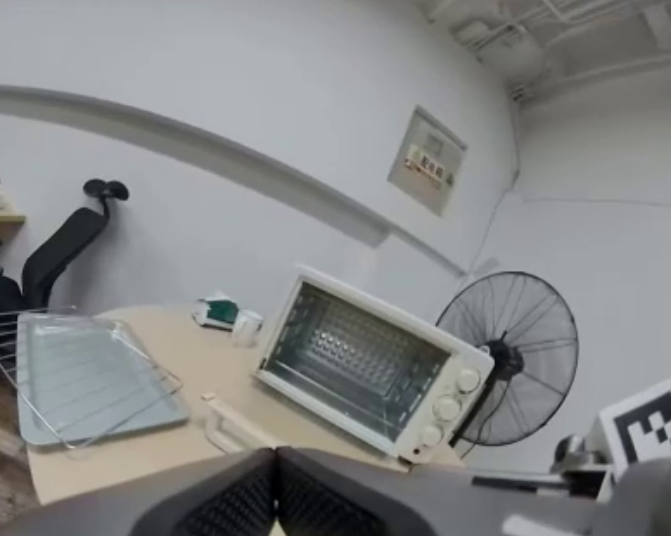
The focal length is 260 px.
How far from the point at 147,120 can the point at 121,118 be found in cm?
16.6

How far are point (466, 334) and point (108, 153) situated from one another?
2.059 m

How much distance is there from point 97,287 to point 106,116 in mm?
987

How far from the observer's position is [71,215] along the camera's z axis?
988 mm

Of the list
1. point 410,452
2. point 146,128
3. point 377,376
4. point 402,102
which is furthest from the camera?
point 402,102

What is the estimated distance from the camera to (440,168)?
5.544 ft

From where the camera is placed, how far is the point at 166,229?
123.1 cm

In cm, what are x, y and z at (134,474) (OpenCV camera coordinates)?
(-19.7, 20.6, 15.8)

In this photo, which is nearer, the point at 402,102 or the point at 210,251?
the point at 210,251

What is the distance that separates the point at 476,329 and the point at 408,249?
65.9 centimetres

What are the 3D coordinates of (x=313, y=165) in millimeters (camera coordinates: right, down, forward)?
(-96, -536, 1368)

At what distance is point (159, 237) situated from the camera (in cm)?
121.8

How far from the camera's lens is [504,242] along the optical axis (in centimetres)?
170.8

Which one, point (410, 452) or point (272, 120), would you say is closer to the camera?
point (410, 452)

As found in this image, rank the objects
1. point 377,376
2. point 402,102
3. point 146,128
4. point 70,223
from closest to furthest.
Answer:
point 377,376
point 70,223
point 146,128
point 402,102

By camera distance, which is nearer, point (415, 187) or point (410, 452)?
point (410, 452)

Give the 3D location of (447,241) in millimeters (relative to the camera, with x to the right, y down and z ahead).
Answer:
(719, -185, 1736)

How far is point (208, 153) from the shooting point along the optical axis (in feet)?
4.218

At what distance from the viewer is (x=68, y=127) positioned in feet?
3.142

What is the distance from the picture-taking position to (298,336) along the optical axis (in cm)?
66.7

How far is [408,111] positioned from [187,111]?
4.008ft

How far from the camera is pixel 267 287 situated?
1464 mm

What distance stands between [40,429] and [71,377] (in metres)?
0.121
